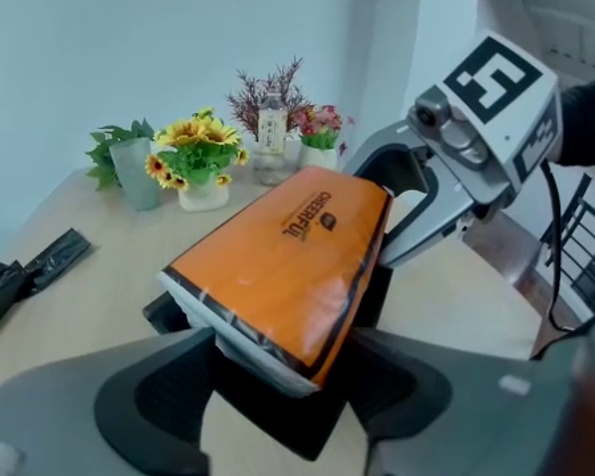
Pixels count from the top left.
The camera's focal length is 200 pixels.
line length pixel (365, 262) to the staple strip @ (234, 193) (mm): staple strip not found
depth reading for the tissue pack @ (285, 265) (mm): 93
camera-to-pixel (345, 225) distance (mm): 121
